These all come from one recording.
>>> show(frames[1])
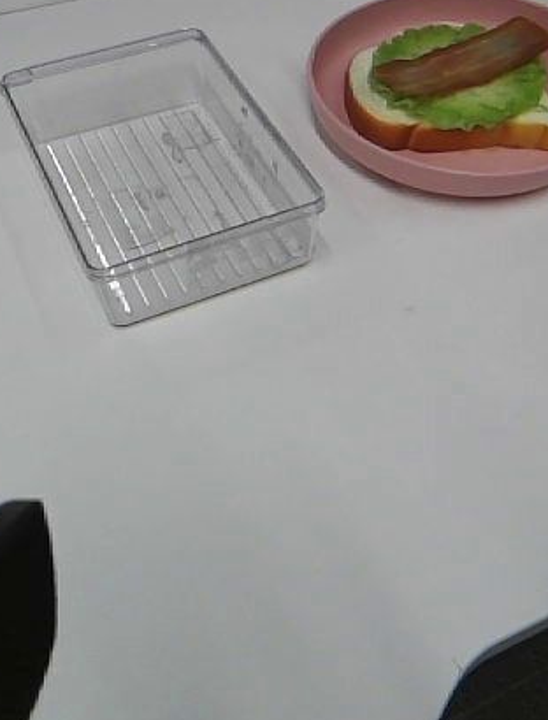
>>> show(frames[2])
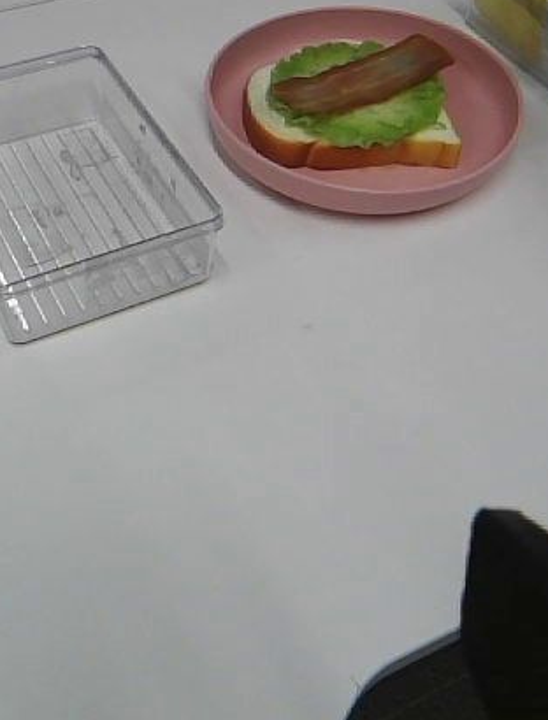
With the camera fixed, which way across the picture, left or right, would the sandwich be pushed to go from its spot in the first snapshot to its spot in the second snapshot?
left
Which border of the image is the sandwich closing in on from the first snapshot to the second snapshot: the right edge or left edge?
left edge
